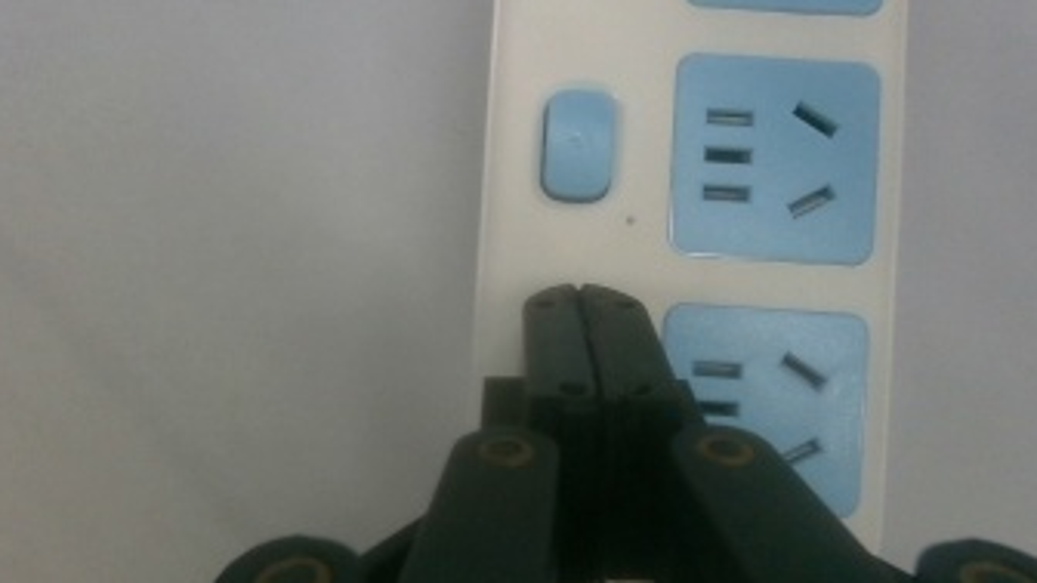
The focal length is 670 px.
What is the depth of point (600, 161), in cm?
11.3
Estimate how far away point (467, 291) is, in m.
0.142
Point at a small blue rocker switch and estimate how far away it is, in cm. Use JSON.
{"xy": [575, 143], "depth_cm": 11.3}
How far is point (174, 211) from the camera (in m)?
0.143
